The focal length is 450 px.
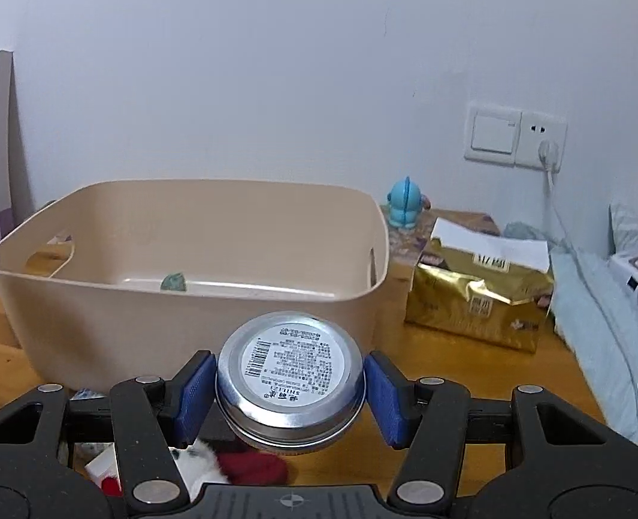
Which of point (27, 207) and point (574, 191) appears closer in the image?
point (574, 191)

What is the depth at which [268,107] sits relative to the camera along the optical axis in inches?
25.82

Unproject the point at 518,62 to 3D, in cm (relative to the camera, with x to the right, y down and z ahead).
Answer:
(31.3, -30.1, 59.5)

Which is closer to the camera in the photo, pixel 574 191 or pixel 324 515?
pixel 324 515

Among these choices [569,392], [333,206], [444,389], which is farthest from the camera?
[333,206]

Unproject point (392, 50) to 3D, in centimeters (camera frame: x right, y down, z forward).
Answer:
(11.2, -30.7, 60.6)

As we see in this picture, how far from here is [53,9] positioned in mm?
579

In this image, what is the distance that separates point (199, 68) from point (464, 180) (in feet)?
1.495

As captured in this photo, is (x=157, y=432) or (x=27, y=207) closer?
(x=157, y=432)

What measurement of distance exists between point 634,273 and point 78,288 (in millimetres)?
608

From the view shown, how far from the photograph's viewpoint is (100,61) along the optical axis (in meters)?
0.627

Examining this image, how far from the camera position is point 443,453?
0.225 feet

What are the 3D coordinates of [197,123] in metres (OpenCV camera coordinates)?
(-0.192, -0.218, 0.673)

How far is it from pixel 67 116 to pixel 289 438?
764mm

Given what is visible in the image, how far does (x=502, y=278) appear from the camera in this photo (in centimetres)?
38.9

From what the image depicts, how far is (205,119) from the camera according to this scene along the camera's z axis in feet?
2.193

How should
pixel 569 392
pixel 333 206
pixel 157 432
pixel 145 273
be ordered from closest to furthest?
pixel 157 432
pixel 569 392
pixel 333 206
pixel 145 273

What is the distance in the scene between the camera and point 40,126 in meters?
0.680

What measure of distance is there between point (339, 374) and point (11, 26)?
859 mm

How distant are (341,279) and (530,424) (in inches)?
14.48

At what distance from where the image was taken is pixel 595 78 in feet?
1.934

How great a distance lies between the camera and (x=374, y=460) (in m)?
0.285

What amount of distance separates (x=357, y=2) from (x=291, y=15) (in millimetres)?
99
